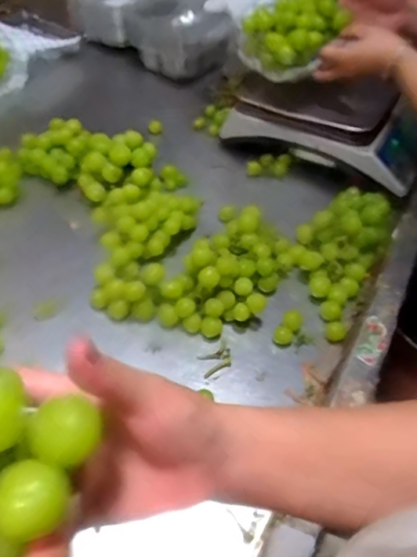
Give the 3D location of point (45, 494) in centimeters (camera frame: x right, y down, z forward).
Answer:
(-6.1, 8.1, 19.5)

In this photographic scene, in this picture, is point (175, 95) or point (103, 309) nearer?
point (103, 309)

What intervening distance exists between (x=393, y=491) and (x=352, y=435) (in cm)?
3.6

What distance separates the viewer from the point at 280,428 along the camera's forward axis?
11.48 inches

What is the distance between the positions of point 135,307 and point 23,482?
0.492m

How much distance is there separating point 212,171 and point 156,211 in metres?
0.205

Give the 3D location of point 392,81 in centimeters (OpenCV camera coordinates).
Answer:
(24.3, -26.1, 70.6)

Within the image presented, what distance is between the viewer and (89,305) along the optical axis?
2.272 ft

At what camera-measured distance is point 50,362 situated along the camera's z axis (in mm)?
642

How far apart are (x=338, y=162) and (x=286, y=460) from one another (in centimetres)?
62.9

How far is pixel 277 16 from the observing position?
750 mm

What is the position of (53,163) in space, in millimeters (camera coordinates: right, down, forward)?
(-255, -189, 846)

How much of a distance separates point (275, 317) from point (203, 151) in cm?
39.9

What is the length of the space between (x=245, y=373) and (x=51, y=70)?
2.331 feet

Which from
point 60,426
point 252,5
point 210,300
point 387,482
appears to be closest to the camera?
point 60,426

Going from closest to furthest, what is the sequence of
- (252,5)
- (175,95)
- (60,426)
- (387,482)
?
1. (60,426)
2. (387,482)
3. (252,5)
4. (175,95)

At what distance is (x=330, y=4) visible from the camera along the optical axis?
0.742 metres

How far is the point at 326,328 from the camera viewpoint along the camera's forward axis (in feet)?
2.282

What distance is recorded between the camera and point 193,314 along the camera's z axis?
26.31 inches

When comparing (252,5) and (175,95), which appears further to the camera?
(175,95)

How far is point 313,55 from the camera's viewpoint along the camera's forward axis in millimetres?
744

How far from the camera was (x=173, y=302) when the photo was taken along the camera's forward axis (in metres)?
0.662

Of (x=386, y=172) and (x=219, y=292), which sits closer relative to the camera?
(x=219, y=292)
